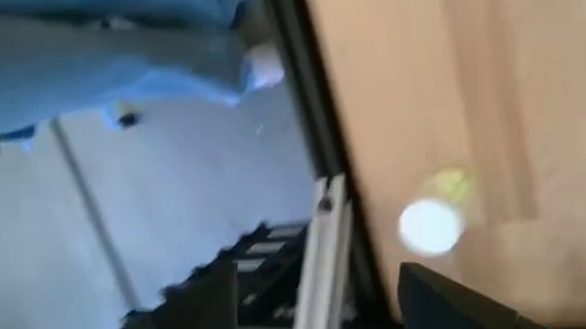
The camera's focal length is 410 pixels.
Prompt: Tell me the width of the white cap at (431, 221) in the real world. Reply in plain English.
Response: Maybe 2.6 cm.

